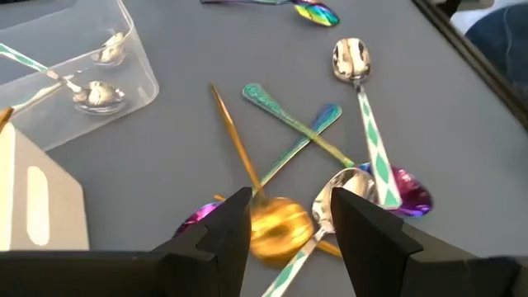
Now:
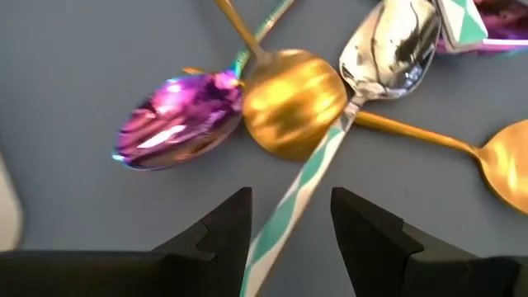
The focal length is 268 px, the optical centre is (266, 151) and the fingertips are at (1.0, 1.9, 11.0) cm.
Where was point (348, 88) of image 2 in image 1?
[315, 223]
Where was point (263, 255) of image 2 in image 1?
out of view
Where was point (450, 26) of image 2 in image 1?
[378, 194]
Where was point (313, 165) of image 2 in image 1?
[286, 272]
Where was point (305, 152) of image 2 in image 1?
[282, 264]
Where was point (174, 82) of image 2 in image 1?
[209, 205]
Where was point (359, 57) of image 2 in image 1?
[321, 208]
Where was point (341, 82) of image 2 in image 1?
[310, 219]
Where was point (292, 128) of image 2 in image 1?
[277, 244]
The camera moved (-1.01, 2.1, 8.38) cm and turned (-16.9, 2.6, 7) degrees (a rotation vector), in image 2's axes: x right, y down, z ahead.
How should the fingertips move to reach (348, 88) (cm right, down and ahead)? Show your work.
Same point in image 1: (315, 223)
Lens distortion: small
Without the rotation = (315, 223) rotated by (16.9, -2.6, -7) degrees = (305, 137)
Disparity in y = 137 - 88 = 49 px
Pixels from centre = 137 - 151 = -14 px
Depth = (focal length * move down - pixels from centre * move ahead) / disparity = (268 * 2.1 - (-14) * 8.38) / 49 = (562.8 - (-117.32)) / 49 = 680.12 / 49 = 13.9 cm
Right of the camera = (x - centre x) * depth / focal length = (348 - 266) * 13.9 / 268 = 4.3 cm
Down from the camera = (y - centre y) * depth / focal length = (88 - 151) * 13.9 / 268 = -3.3 cm
From the fingertips = (right, down, depth) - fingertips = (4.3, -3.3, 13.9) - (1.0, 1.9, 11.0) = (3.3, -5.2, 2.9) cm
Is that point where the fingertips would close? no
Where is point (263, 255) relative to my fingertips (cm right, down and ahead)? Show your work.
Same point in image 1: out of view, so can't triangulate
Depth by eye: about 10.1 cm
Right of the camera = (x - centre x) * depth / focal length = (263 - 266) * 10.1 / 268 = -0.1 cm
Down from the camera = (y - centre y) * depth / focal length = (255 - 151) * 10.1 / 268 = 3.9 cm
From the fingertips = (right, down, depth) - fingertips = (-0.1, 3.9, 10.1) - (1.0, 1.9, 11.0) = (-1.1, 2.0, -0.9) cm
Is that point where the fingertips would close? maybe
